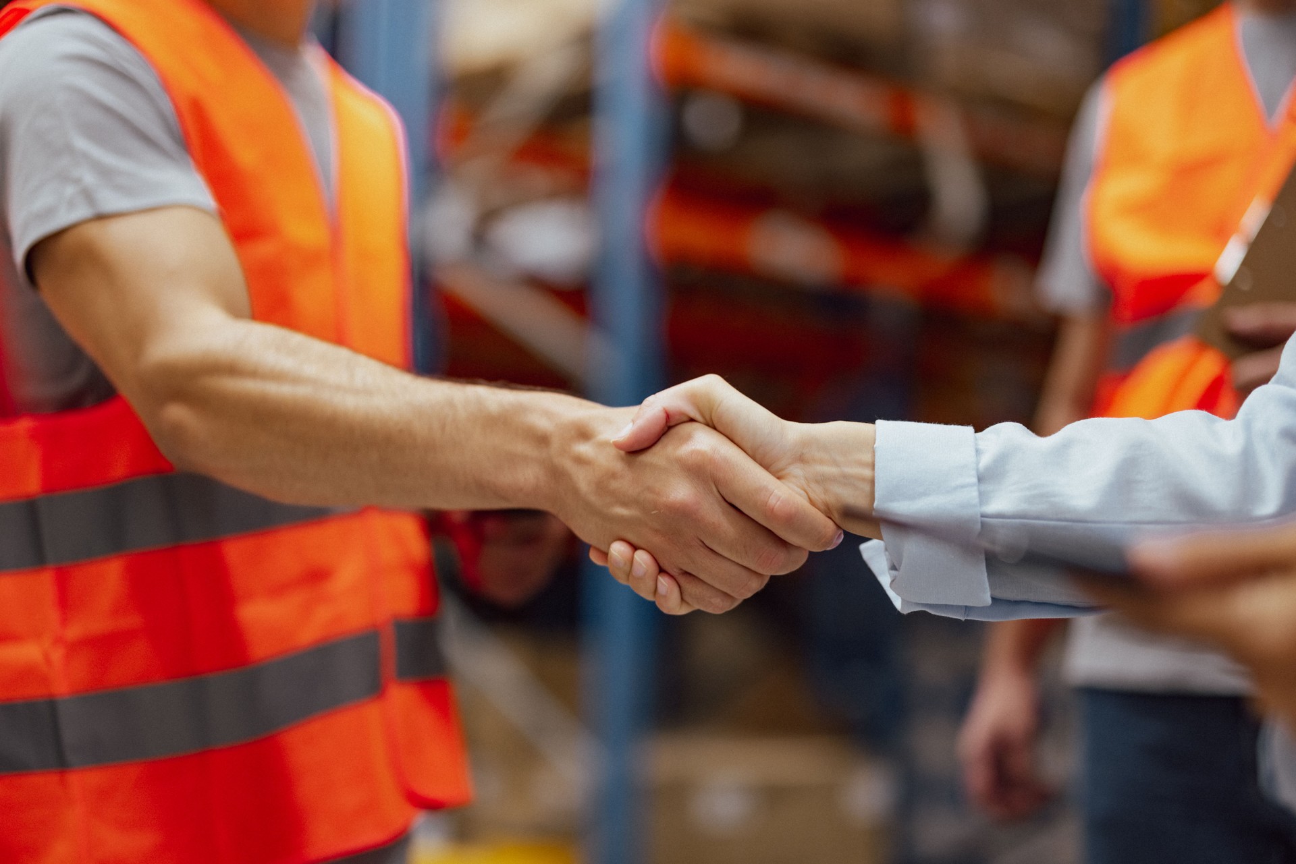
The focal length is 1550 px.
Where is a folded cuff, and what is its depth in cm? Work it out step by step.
Position in the image: (931, 513)
Edge pixels: (915, 423), (946, 605)
Apparent size = √((946 - 915)² + (605 - 423)²) = 185 px
Real size ≈ 10.5 cm
Depth = focal length × real size / apparent size = 1550 × 10.5 / 185 = 88.0 cm
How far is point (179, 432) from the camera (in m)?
0.904
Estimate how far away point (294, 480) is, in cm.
92.2
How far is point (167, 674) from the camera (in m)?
0.941
